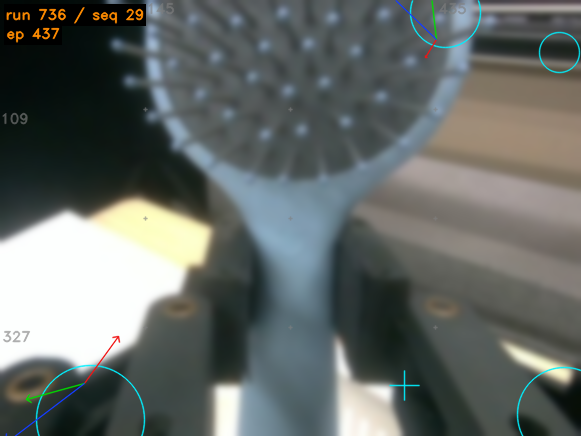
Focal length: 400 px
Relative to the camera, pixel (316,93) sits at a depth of 8.2 cm.
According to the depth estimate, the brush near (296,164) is 8.6 cm from the camera.
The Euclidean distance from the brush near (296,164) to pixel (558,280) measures 172.0 cm.
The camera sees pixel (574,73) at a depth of 123.0 cm.
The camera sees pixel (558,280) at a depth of 150.0 cm.
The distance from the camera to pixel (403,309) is 7.7 cm.
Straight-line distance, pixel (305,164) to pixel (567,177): 156.8 cm.
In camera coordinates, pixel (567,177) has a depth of 136.9 cm.
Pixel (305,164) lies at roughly 8.6 cm from the camera.
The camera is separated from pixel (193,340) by 6.2 cm.
